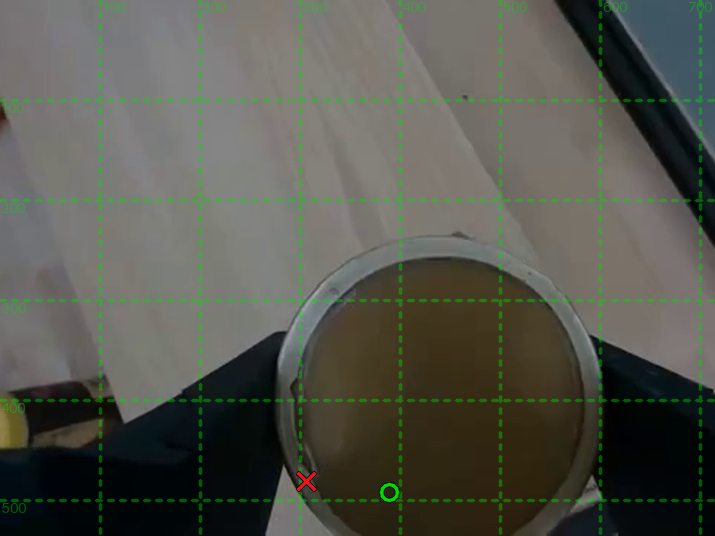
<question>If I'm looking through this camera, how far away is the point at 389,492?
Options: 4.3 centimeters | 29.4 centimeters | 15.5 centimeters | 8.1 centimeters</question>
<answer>8.1 centimeters</answer>
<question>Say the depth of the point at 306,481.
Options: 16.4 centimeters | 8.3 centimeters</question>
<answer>8.3 centimeters</answer>
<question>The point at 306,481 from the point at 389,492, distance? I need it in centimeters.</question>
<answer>1.5 centimeters</answer>
